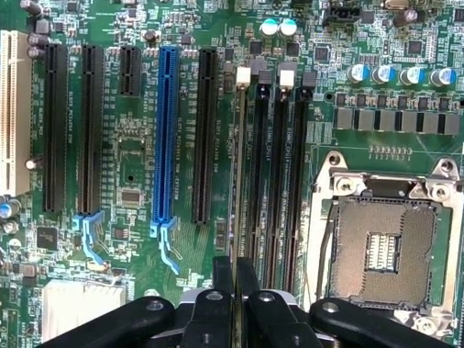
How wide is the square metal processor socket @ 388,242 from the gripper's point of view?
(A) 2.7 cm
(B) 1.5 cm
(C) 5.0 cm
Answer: C
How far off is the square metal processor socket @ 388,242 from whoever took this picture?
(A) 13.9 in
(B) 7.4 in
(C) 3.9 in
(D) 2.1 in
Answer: B
